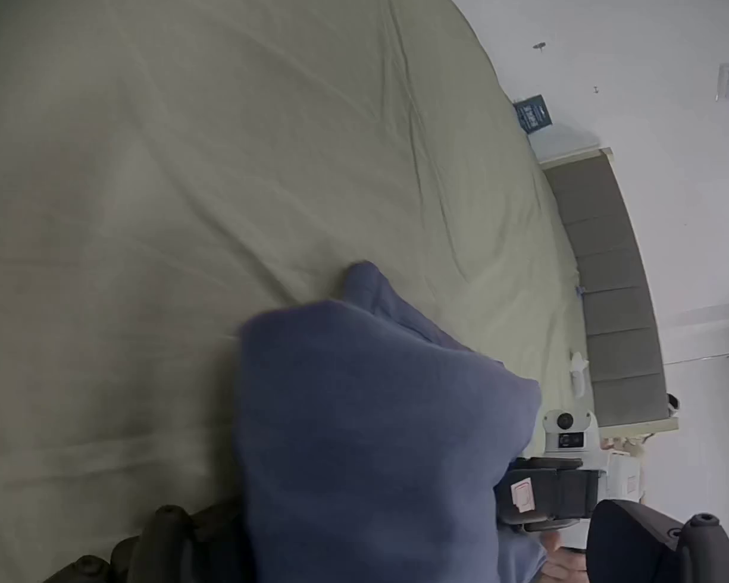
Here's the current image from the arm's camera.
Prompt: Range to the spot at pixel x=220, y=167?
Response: ~10.0 cm.

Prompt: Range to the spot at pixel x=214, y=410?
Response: ~8.3 cm.

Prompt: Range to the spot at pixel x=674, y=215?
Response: ~150.8 cm.

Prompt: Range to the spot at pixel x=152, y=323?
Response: ~7.5 cm.

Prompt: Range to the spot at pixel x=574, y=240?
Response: ~111.9 cm.

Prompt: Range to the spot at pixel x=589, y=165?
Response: ~117.1 cm.

